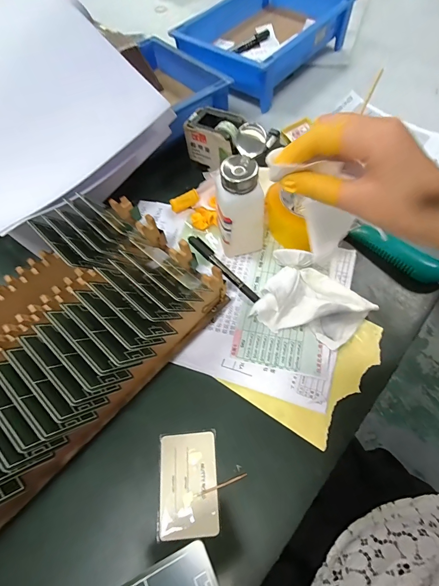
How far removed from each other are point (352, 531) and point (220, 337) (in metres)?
0.277

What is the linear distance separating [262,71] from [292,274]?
0.351 m

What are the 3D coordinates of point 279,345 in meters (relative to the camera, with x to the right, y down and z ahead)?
(0.070, 0.061, 0.361)

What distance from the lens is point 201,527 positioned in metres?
0.286

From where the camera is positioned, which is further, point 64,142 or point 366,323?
point 64,142

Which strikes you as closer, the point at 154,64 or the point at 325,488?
the point at 325,488

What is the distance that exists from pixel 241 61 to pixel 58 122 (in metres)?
0.299

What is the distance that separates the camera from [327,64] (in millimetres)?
608

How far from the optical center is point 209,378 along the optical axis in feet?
1.144

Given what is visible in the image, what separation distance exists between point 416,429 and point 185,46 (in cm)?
114.8

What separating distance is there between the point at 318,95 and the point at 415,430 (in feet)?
3.147

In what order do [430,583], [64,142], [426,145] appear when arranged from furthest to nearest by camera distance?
[426,145], [64,142], [430,583]

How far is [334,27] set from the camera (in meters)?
0.594

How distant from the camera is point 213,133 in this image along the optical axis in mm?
426

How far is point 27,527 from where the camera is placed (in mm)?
295

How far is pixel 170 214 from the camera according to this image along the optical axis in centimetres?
46.2

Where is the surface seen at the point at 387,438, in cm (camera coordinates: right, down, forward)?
(52.2, 45.0, 96.5)

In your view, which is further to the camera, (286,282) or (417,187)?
(286,282)

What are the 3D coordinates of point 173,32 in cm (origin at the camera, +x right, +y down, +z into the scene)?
(-8.0, -46.0, 54.9)

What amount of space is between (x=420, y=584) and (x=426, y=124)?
2.203 ft

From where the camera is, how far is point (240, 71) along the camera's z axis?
51.1 cm

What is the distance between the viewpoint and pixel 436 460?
899 millimetres

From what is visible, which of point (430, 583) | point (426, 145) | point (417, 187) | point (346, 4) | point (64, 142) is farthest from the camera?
point (346, 4)
